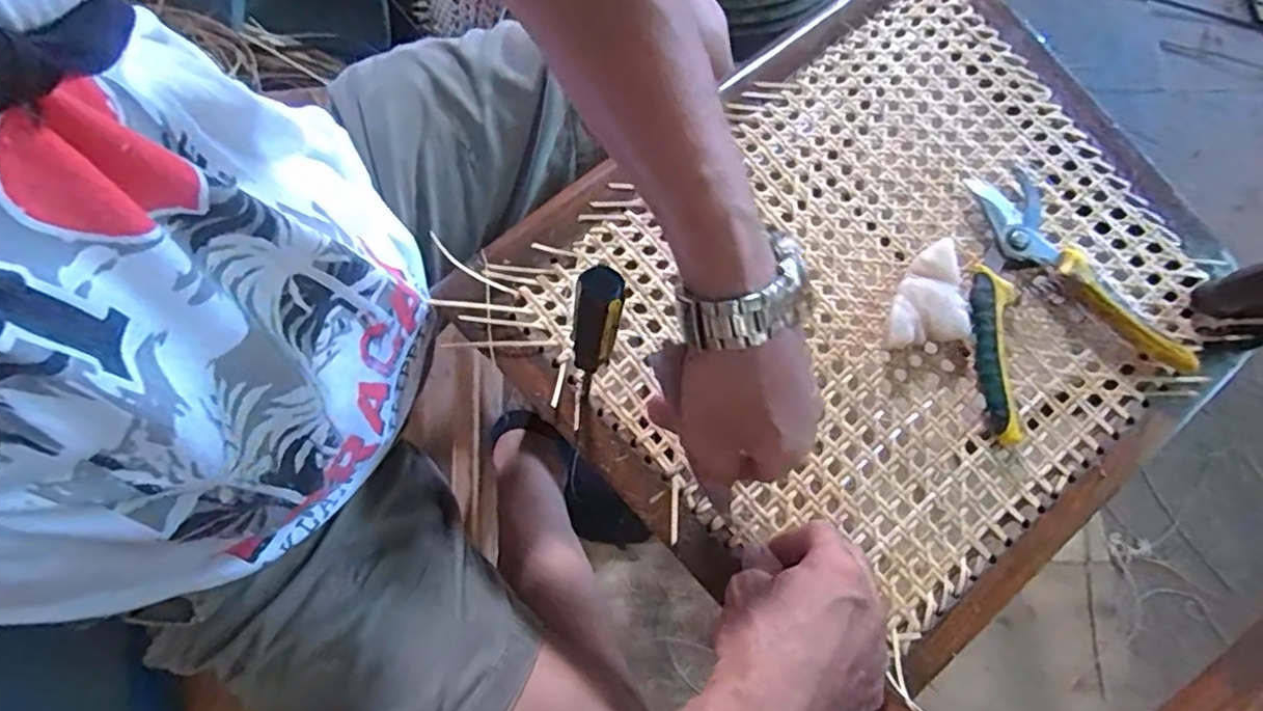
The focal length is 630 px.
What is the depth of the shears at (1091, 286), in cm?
42.5
